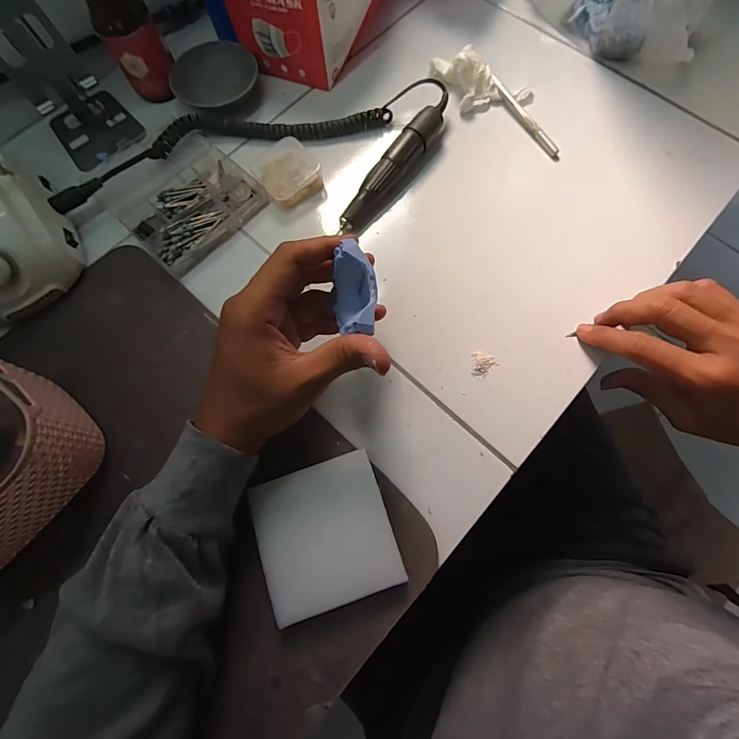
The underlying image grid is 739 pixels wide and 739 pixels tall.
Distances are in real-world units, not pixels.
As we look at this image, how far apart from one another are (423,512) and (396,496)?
0.080 feet

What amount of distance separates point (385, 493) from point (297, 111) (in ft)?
1.314

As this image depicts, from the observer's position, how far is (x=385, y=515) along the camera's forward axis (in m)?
0.286

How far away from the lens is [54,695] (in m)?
0.214

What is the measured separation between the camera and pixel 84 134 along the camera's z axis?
410mm

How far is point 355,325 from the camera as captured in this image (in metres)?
0.240

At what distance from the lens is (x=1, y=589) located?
0.955 feet

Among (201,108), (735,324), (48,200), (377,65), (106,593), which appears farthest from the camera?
(377,65)

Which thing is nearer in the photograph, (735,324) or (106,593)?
(106,593)

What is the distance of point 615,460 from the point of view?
48.4cm

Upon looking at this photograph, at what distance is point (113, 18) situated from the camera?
0.342 metres

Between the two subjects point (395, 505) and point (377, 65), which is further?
point (377, 65)

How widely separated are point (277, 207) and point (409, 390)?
22.2cm

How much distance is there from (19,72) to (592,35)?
561mm

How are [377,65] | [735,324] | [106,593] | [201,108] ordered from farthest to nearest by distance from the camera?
[377,65], [201,108], [735,324], [106,593]

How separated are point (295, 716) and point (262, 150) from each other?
1.537 ft

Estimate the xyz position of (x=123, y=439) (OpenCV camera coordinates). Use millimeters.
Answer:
(-199, 56, 321)

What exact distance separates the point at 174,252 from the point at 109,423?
0.517ft

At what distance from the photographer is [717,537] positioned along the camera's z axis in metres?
0.928

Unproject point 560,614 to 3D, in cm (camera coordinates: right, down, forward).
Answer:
(17.0, 21.7, 35.0)

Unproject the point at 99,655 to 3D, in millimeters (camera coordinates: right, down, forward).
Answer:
(-145, 153, 217)

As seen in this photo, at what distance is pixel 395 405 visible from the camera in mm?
322

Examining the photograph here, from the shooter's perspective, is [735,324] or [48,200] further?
[48,200]
